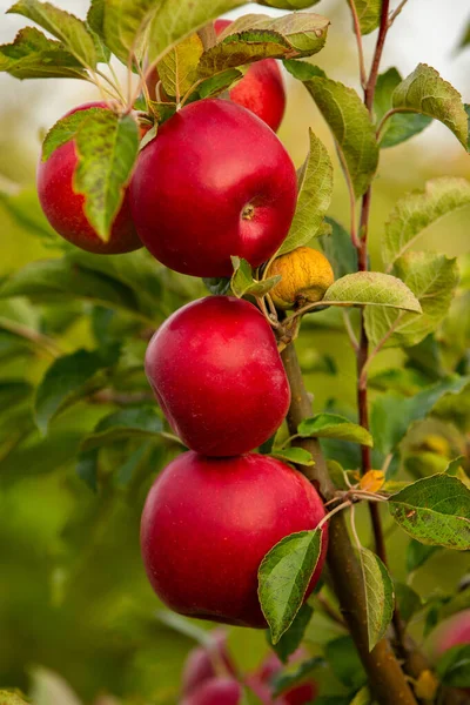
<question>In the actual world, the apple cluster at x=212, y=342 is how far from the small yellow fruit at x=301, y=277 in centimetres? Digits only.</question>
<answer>5.3</answer>
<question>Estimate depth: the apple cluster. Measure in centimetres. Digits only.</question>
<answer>54.8</answer>
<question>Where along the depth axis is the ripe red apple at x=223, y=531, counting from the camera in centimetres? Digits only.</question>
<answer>56.3</answer>
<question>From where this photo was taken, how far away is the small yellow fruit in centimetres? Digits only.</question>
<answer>57.1</answer>
